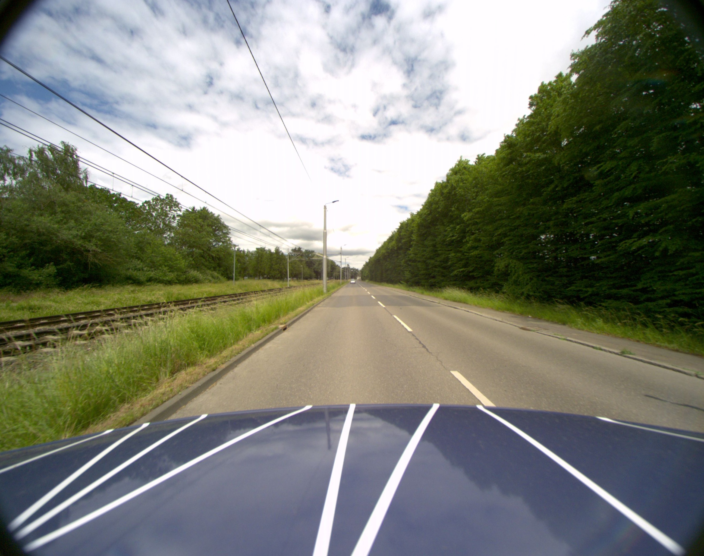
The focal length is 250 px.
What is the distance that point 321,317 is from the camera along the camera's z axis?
1095 centimetres

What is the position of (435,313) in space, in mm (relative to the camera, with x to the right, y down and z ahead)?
(3937, 1553, 11860)

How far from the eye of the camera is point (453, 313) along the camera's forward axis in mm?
11781

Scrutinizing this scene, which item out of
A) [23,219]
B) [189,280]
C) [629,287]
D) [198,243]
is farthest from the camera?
[198,243]

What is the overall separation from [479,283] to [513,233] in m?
5.18

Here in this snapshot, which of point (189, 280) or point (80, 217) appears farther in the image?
point (189, 280)

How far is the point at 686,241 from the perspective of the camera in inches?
280

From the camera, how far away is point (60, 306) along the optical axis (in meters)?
12.8

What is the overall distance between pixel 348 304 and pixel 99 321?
11722 mm

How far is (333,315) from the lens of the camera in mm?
11064

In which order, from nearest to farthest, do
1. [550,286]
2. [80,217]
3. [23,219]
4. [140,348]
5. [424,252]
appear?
[140,348] → [550,286] → [23,219] → [80,217] → [424,252]

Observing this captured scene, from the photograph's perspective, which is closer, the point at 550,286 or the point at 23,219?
the point at 550,286

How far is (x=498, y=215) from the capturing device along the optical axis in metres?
16.4

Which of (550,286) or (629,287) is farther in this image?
(550,286)

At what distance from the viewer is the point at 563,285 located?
1169cm

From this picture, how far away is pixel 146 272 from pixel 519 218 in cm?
3682

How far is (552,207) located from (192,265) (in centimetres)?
4224

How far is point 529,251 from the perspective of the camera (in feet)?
46.2

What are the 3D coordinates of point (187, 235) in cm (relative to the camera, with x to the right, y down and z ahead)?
(-2773, -754, 4136)

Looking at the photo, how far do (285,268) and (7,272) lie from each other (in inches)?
2128

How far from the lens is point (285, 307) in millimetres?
9686

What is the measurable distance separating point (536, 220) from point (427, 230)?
1676cm

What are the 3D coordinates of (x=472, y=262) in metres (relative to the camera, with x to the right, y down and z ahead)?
(9.70, -1.47, 20.16)
